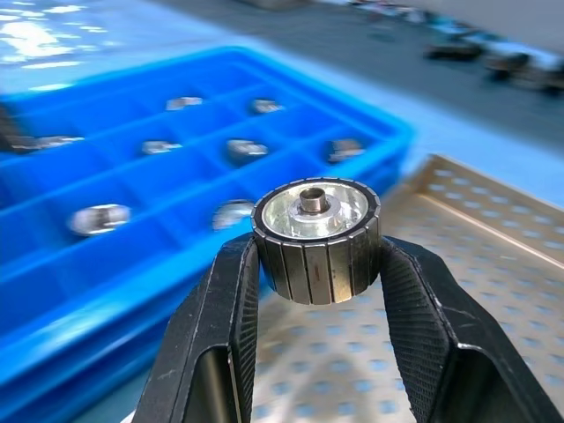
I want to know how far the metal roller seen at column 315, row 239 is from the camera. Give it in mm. 85 mm or so.
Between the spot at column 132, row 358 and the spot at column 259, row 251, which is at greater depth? The spot at column 132, row 358, I'd say.
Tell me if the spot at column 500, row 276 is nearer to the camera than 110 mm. No
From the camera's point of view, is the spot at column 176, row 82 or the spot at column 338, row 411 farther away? the spot at column 176, row 82
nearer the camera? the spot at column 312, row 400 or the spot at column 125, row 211 The spot at column 312, row 400, it seems.
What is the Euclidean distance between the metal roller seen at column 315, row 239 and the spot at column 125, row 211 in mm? My estimate is 171 mm.
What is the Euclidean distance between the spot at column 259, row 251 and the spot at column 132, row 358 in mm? About 99 mm.
